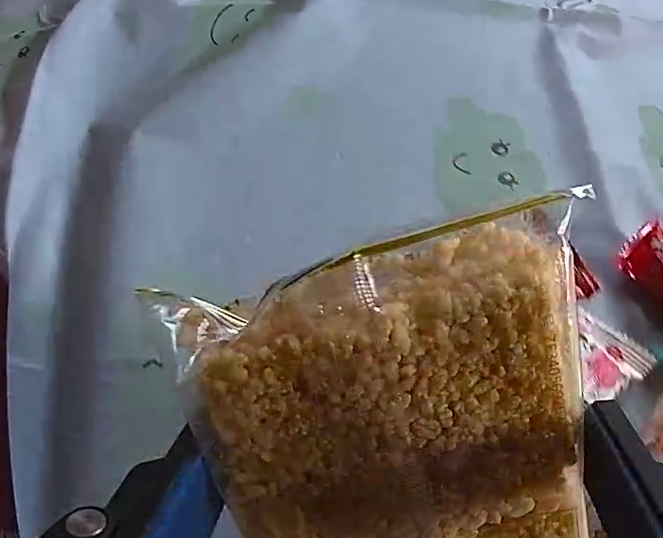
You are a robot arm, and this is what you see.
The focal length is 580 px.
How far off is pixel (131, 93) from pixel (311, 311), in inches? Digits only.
6.9

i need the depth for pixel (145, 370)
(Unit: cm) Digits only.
18.0

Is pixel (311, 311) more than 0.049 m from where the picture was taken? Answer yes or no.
Yes.

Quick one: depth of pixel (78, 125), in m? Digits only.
0.229

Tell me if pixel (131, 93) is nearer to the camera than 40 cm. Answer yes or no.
Yes.

